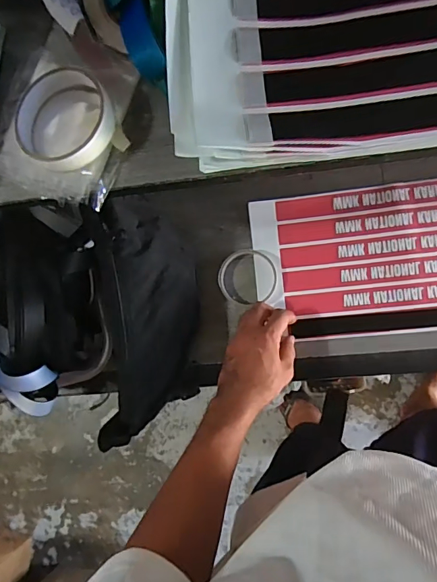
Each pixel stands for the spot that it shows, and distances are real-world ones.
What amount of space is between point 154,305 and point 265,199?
234 mm

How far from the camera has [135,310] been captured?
1.786ft

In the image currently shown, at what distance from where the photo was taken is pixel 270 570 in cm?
30.9

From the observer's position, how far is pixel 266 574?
0.305 meters

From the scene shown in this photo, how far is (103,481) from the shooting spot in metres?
1.442

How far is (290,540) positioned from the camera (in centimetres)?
33.1

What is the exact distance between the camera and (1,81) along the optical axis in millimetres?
392

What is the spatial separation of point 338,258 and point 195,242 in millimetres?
213

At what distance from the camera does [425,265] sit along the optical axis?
0.594 meters

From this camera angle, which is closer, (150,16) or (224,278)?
(150,16)

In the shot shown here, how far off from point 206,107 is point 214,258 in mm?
335

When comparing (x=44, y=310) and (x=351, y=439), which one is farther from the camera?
(x=351, y=439)

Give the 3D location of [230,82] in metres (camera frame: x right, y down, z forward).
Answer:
(0.010, -0.159, 0.326)

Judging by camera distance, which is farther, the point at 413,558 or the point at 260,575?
the point at 260,575

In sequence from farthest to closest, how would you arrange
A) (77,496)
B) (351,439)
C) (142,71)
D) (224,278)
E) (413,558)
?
(77,496) > (351,439) > (224,278) > (142,71) > (413,558)

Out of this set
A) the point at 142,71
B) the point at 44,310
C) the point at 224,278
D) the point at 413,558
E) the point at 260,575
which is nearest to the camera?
the point at 413,558

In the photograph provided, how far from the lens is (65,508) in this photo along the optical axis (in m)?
1.473

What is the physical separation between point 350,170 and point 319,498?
1.469ft

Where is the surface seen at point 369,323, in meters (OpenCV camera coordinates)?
(0.218, 0.047, 0.616)

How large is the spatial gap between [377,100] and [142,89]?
19.4cm

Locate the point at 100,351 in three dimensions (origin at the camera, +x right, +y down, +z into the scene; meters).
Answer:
(-0.166, 0.086, 0.599)

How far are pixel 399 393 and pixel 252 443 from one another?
1.601 feet

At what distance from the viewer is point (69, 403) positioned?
4.926 feet
